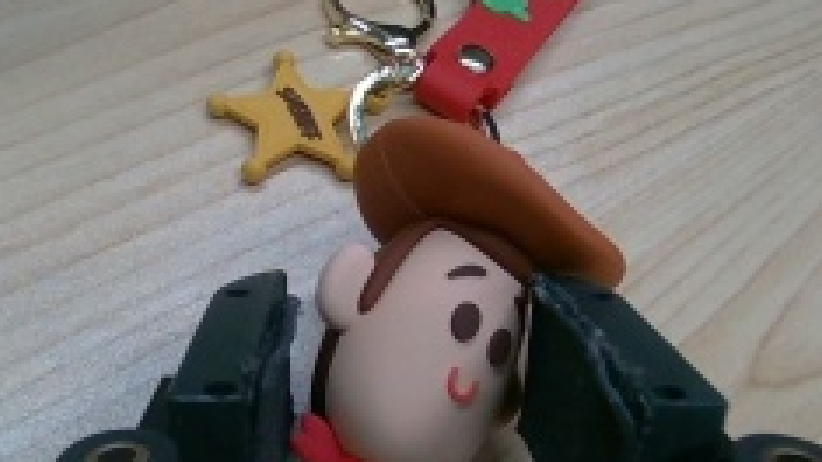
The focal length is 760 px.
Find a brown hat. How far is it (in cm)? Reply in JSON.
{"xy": [435, 173], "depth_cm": 9.1}
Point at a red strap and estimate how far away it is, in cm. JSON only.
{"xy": [519, 8], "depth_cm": 15.9}
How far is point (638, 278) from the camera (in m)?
0.14
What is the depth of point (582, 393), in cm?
7.8
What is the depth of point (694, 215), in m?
0.14
